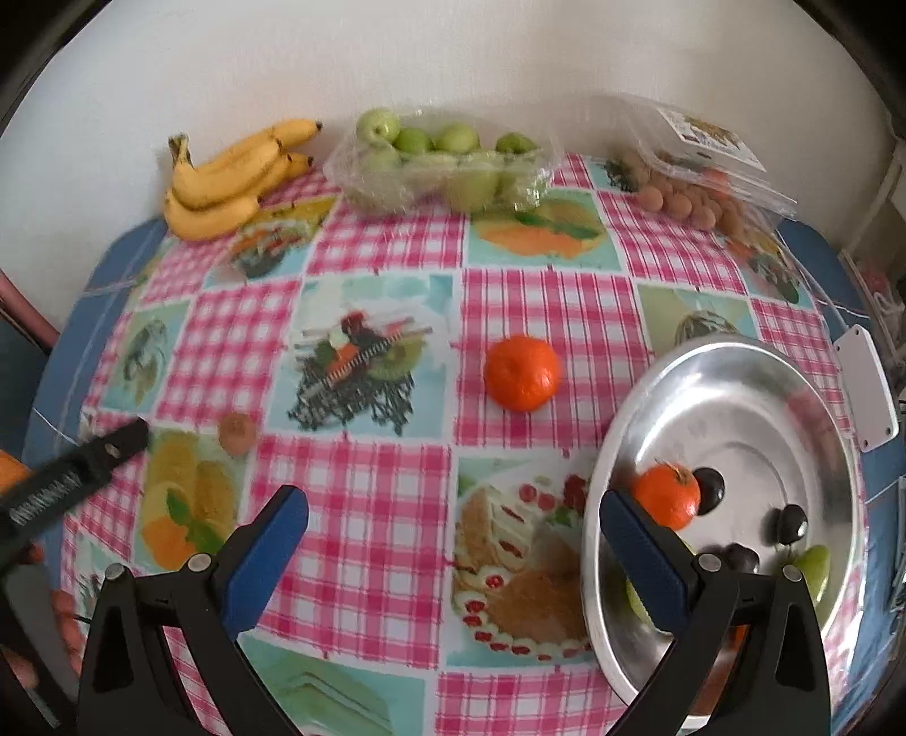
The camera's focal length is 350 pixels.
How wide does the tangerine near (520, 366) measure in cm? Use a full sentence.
A gripper closing on the tangerine near (520, 366) needs an opening of about 3.7 centimetres.
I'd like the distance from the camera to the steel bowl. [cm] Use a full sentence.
Measured from the camera, the steel bowl is 17.4 centimetres away.
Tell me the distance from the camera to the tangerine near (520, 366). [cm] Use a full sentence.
From the viewpoint of this photo, the tangerine near (520, 366) is 16.3 centimetres away.
